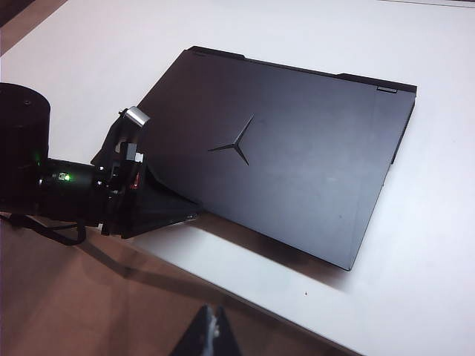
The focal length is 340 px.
Is the lid located at (282,156) less than 0.7 meters from the gripper's fingertips? Return JSON. -> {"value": true}
